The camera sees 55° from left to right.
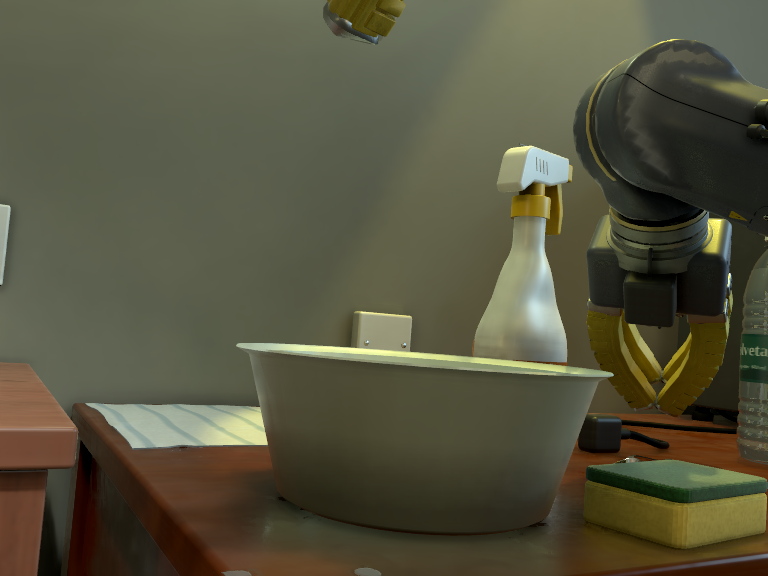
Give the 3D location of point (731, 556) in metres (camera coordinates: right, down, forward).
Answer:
(0.178, 0.138, 0.375)

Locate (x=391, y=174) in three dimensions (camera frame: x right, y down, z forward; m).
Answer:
(0.010, -0.153, 0.989)

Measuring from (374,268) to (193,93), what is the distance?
1.031 feet

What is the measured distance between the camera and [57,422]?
38.6 cm

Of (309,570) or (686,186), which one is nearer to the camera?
(309,570)

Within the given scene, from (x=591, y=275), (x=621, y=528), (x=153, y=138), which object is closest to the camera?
(x=621, y=528)

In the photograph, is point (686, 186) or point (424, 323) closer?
point (686, 186)

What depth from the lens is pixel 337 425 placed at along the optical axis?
14.32 inches

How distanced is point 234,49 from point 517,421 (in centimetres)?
68.1

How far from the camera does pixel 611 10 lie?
119.3 centimetres

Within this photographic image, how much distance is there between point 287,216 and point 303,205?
0.086 feet

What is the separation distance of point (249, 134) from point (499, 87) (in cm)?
39.8

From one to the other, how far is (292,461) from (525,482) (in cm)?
12.3

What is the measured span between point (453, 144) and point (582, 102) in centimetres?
56.8

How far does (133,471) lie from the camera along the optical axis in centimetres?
47.3

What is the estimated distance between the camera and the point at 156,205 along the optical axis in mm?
839

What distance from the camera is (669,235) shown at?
1.556 ft

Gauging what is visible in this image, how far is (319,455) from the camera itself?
14.72 inches

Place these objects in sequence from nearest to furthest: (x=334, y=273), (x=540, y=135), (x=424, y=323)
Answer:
(x=334, y=273), (x=424, y=323), (x=540, y=135)

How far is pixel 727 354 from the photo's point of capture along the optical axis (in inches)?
43.28

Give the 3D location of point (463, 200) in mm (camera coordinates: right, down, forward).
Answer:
(114, -125, 1046)

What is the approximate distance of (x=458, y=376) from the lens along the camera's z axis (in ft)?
1.134

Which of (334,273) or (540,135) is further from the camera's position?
(540,135)
